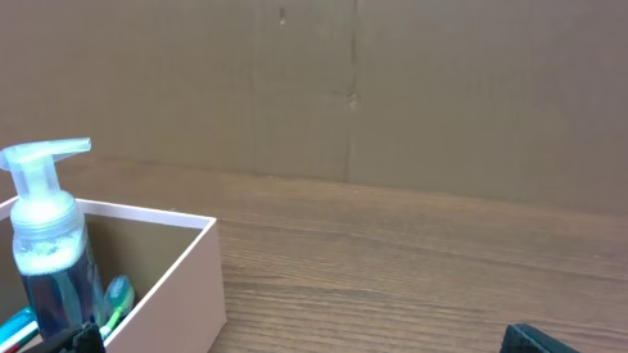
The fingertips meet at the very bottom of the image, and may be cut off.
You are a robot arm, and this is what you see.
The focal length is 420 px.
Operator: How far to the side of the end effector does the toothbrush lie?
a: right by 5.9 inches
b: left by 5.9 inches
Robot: b
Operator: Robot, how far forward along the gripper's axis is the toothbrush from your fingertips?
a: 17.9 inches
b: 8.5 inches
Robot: b
